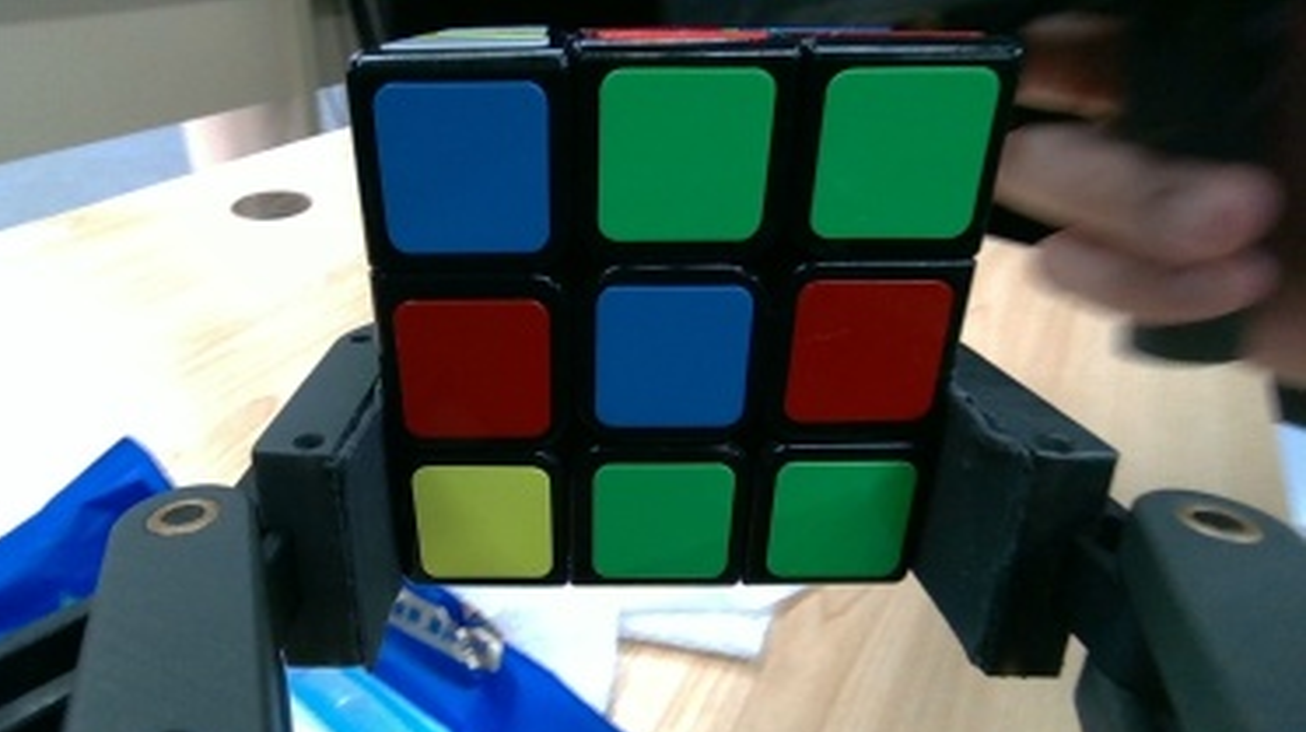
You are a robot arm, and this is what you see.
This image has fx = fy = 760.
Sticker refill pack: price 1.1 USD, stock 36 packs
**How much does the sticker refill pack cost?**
1.1 USD

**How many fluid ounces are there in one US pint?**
One US pint is 16 US fluid ounces.

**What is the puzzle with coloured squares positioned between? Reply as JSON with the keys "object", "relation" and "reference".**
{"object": "puzzle with coloured squares", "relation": "between", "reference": "two black gripper fingers"}

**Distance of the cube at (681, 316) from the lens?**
Roughly 7.9 cm

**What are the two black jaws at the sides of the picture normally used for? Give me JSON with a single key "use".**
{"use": "gripping and holding objects"}

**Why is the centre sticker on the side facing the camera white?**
It isn't white; it's blue.

